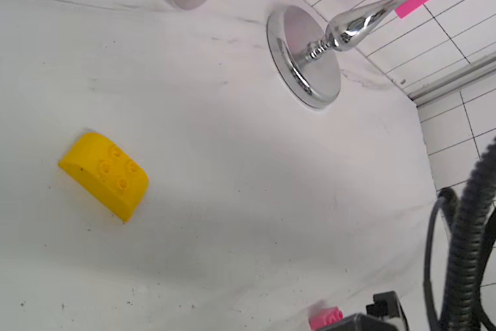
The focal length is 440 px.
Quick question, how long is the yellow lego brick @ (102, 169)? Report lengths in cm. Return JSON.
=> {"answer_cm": 6.1}
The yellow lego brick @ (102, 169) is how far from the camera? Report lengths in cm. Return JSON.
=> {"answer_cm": 31.5}
